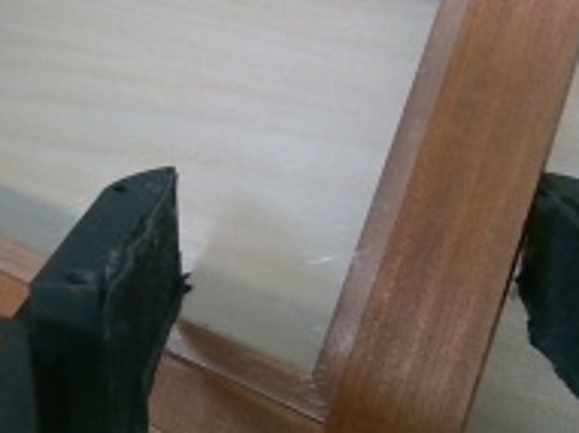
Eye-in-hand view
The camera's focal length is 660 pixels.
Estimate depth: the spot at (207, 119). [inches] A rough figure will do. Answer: The camera is separated from the spot at (207, 119) by 7 inches.
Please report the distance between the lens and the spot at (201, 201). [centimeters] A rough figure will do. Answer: The camera is separated from the spot at (201, 201) by 18 centimeters.
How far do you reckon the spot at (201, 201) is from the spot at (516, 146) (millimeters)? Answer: From the spot at (201, 201) to the spot at (516, 146) it is 109 millimeters.
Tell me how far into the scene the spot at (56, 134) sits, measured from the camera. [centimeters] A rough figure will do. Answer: Seen from the camera, the spot at (56, 134) lies at a depth of 20 centimeters.
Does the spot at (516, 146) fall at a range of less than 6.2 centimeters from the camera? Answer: no
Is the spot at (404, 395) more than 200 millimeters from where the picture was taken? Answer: no
